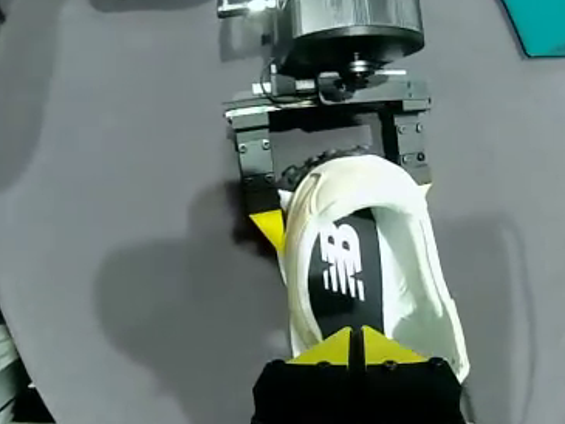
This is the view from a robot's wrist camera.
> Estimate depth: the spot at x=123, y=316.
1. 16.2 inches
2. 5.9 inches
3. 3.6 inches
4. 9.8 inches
4.
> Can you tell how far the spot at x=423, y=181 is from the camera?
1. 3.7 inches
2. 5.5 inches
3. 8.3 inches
3.
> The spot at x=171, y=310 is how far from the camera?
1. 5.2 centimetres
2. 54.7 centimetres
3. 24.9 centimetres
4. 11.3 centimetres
3.
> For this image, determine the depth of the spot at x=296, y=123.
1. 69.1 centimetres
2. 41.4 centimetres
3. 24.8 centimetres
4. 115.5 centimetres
3.
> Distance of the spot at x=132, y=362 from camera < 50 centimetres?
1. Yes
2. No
1.
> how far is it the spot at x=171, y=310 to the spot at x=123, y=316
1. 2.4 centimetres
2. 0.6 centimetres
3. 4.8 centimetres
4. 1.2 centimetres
3.
